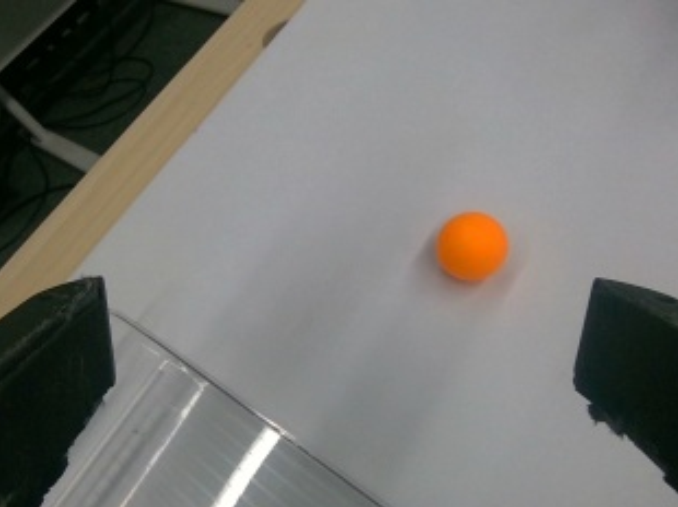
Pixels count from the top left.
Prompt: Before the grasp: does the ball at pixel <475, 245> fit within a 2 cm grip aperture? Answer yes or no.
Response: no

